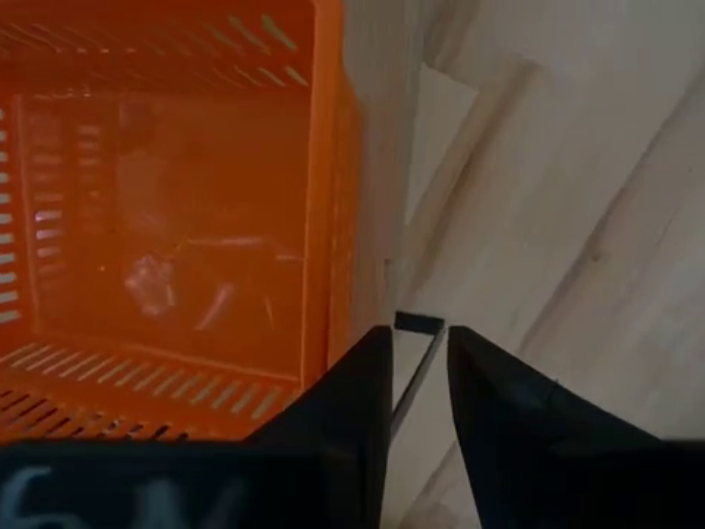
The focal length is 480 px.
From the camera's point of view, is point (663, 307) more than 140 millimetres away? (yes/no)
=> Yes.
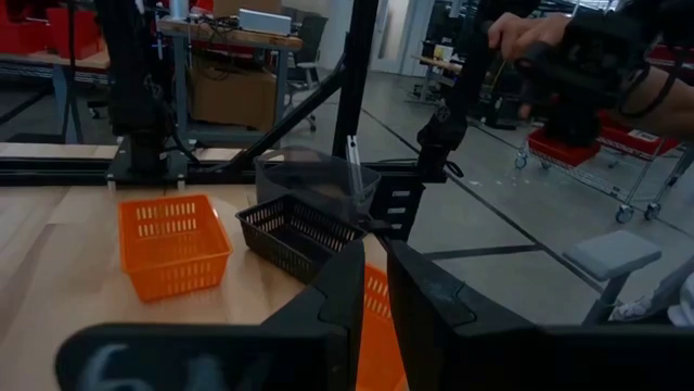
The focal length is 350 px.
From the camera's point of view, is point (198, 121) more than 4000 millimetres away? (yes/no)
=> No.
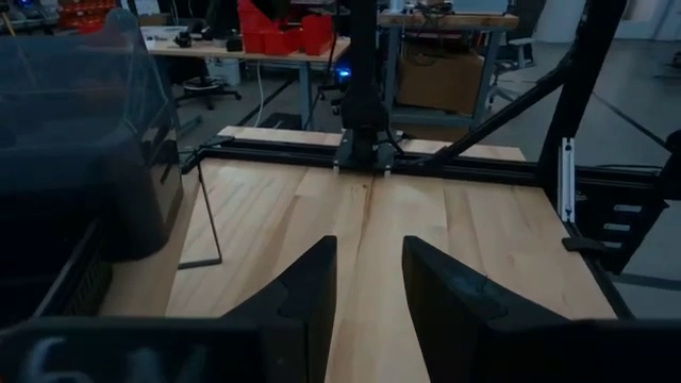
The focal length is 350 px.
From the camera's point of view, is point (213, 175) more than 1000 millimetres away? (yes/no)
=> No.
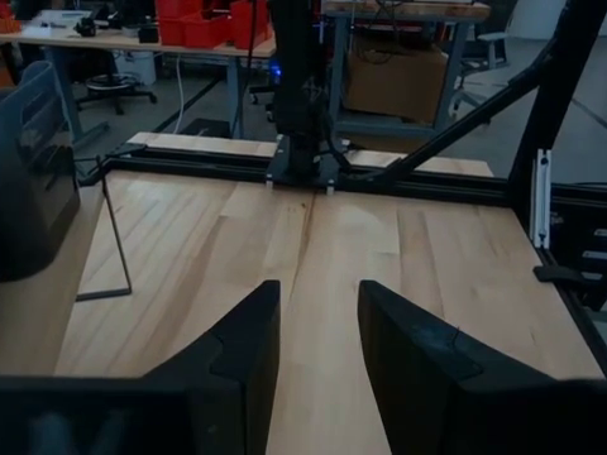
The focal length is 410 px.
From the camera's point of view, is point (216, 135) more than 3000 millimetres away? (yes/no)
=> No.
